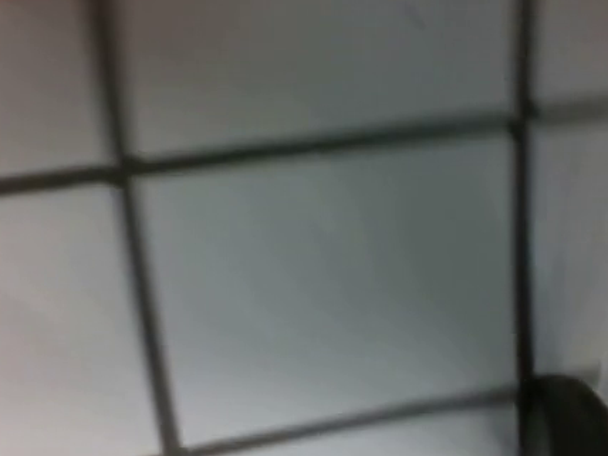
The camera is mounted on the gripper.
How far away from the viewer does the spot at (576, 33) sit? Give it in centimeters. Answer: 11.9
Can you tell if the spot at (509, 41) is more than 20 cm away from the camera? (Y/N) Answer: N
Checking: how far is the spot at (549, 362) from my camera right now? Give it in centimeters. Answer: 13.4
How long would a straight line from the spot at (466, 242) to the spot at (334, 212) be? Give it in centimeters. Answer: 2.1
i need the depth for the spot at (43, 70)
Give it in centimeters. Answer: 10.8
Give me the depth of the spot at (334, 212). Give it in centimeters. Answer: 12.0
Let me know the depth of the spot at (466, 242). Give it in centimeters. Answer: 12.5
